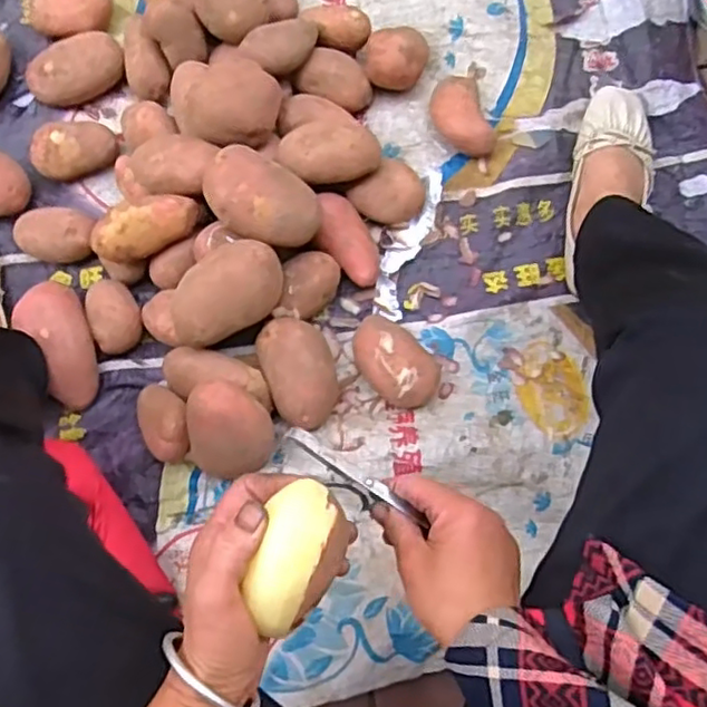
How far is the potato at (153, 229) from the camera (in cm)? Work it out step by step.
Opposite edges: (90, 240), (201, 213)
True size ~ 12.2 cm
Size in pixels = sqrt((201 - 90)**2 + (240 - 213)**2) = 114 px
Focal length ~ 710 px
Depth = focal length * true size / size in pixels = 710 * 12.2 / 114 = 76.0 cm
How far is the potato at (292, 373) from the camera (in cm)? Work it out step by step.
Opposite edges: (276, 318), (318, 428)
True size ~ 12.7 cm
Size in pixels = sqrt((318 - 276)**2 + (428 - 318)**2) = 118 px
Depth = focal length * true size / size in pixels = 710 * 12.7 / 118 = 76.4 cm
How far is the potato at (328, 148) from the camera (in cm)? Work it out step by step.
Opposite edges: (276, 152), (381, 152)
True size ~ 11.5 cm
Size in pixels = 381 - 276 = 105 px
Depth = focal length * true size / size in pixels = 710 * 11.5 / 105 = 77.8 cm
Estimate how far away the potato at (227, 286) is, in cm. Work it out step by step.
Opposite edges: (172, 319), (281, 264)
True size ~ 12.6 cm
Size in pixels = sqrt((281 - 172)**2 + (319 - 264)**2) = 122 px
Depth = focal length * true size / size in pixels = 710 * 12.6 / 122 = 73.3 cm
